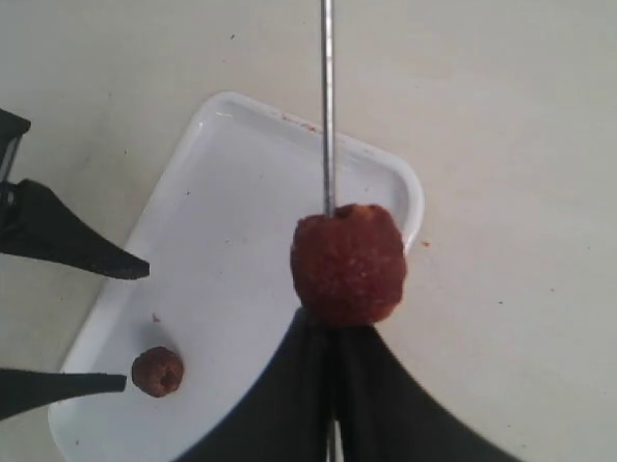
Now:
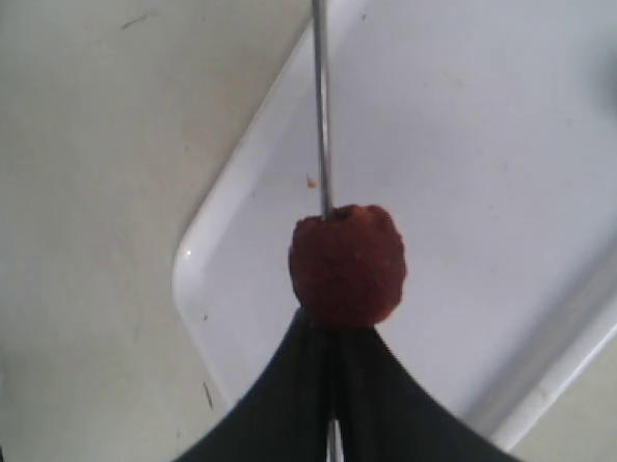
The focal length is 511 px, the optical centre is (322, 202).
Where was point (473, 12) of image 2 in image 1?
[253, 190]
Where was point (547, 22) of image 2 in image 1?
[292, 198]
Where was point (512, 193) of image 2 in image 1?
[279, 314]
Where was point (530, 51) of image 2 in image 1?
[284, 216]
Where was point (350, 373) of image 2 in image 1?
on the gripper
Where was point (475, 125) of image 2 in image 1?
[257, 267]
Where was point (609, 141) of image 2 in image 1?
hidden
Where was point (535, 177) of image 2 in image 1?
[291, 301]
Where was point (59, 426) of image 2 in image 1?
out of view
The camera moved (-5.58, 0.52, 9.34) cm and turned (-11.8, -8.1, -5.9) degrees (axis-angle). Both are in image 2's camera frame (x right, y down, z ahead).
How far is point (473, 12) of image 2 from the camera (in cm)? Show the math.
Same point in image 1: (253, 190)
Lens distortion: small
Without the rotation = (253, 190) rotated by (11.8, 8.1, 5.9) degrees = (332, 80)
Shift in x = 332 - 473 = -141 px
Pixels from centre = 332 - 322 = 10 px
Depth = (focal length * move right - pixels from centre * move ahead) / shift = (511 * (-5.58) - 10 * 9.34) / (-141) = (-2851.38 - 93.4) / (-141) = -2944.78 / (-141) = 20.9 cm
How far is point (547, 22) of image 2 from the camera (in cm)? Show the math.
Same point in image 1: (292, 198)
Lens distortion: small
Without the rotation = (292, 198) rotated by (11.8, 8.1, 5.9) degrees = (371, 92)
Shift in x = 371 - 547 = -176 px
Pixels from centre = 371 - 322 = 49 px
Depth = (focal length * move right - pixels from centre * move ahead) / shift = (511 * (-5.58) - 49 * 9.34) / (-176) = (-2851.38 - 457.66) / (-176) = -3309.04 / (-176) = 18.8 cm
